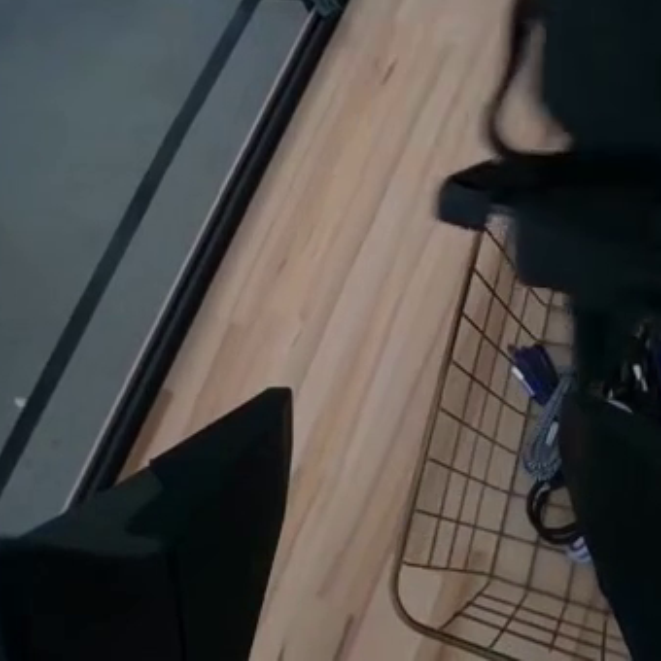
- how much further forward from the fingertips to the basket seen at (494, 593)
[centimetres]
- About 23.8 centimetres
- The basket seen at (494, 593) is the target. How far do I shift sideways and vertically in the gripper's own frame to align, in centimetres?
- Right 6.6 centimetres; down 26.5 centimetres
